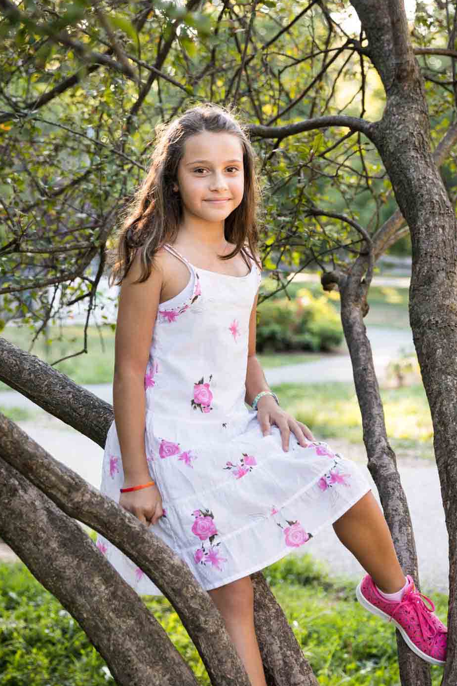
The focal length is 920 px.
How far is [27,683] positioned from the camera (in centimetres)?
367

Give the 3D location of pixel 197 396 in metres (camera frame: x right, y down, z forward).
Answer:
(-0.07, 0.13, 2.18)

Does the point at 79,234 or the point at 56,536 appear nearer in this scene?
the point at 56,536

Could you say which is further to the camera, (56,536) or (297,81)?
(297,81)

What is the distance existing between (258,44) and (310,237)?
1879 mm

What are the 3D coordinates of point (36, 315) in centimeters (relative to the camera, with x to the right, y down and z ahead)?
(-70, -10, 339)

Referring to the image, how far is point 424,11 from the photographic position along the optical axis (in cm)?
369

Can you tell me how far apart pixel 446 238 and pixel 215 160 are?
0.62 meters

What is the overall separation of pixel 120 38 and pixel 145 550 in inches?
87.9

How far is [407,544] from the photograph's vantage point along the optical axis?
2.26m

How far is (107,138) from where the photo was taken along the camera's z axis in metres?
3.43

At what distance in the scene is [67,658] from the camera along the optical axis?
13.0 feet

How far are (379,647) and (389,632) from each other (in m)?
0.19

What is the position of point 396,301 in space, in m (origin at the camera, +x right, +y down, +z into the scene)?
(4.03, -1.00, 21.98)

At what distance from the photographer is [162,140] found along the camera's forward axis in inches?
91.5

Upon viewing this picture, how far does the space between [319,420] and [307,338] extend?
6025mm

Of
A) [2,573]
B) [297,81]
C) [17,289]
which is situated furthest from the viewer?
[2,573]

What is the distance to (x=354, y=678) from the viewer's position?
367cm

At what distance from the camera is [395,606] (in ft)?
6.96

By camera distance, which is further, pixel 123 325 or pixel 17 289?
pixel 17 289

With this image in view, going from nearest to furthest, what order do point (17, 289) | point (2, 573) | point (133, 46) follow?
point (17, 289) → point (133, 46) → point (2, 573)

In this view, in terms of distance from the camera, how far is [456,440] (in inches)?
83.0

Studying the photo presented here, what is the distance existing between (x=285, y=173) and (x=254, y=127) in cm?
32
